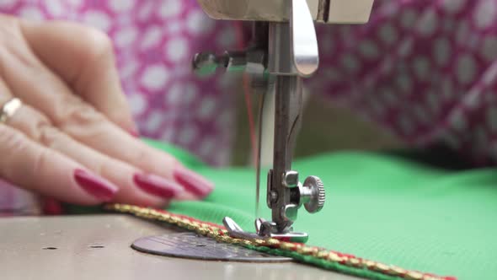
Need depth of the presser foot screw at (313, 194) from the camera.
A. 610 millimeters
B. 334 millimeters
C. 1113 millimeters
B.
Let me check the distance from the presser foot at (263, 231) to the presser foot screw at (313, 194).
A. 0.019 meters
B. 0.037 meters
A.
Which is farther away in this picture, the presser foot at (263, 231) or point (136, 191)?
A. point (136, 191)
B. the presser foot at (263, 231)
A.
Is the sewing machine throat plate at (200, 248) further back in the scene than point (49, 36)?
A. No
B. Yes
A.
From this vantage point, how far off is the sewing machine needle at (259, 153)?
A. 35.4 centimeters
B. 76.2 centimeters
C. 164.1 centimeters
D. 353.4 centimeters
A.
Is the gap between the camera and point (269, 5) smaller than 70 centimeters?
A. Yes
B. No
A.
